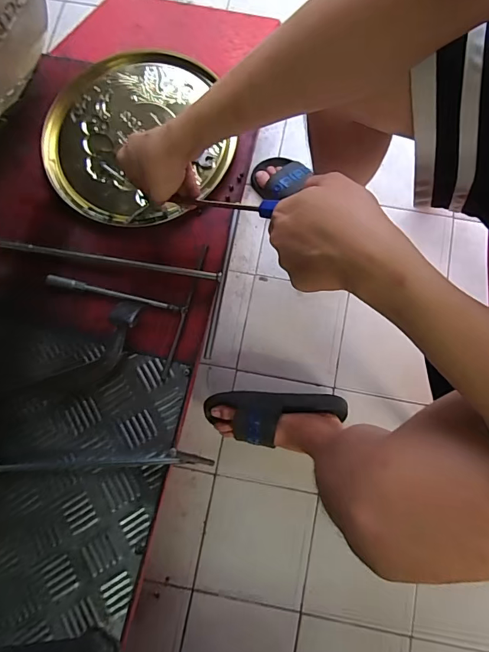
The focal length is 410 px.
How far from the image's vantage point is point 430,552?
10.39 inches

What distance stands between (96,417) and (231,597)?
1.651 ft

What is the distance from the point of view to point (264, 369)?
2.757 ft

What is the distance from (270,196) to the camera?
83.0 centimetres

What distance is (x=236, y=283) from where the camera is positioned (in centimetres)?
86.0

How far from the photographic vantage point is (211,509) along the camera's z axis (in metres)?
0.817

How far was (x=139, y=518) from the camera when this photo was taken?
1.674 ft

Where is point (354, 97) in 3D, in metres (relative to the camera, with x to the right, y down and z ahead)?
(0.095, -0.199, 0.328)

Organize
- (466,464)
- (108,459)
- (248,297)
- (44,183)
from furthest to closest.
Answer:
(248,297) > (44,183) > (108,459) > (466,464)

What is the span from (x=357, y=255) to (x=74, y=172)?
0.466 metres

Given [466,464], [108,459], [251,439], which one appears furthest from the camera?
[251,439]

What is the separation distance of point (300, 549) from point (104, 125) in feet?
2.623

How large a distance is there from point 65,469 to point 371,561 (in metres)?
0.373

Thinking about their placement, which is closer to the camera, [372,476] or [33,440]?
[372,476]

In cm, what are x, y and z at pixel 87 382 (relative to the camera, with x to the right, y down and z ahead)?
(-18.7, 6.5, 52.4)

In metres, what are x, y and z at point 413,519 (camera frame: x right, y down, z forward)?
(0.110, 0.123, 0.266)

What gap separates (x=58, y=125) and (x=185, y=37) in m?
0.497

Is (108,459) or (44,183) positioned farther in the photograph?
(44,183)

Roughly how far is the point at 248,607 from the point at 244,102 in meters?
0.839

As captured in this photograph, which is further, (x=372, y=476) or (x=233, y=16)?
(x=233, y=16)

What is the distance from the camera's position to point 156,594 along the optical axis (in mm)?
807

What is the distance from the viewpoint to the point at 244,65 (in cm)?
32.7

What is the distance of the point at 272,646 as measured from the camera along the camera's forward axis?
0.783 m
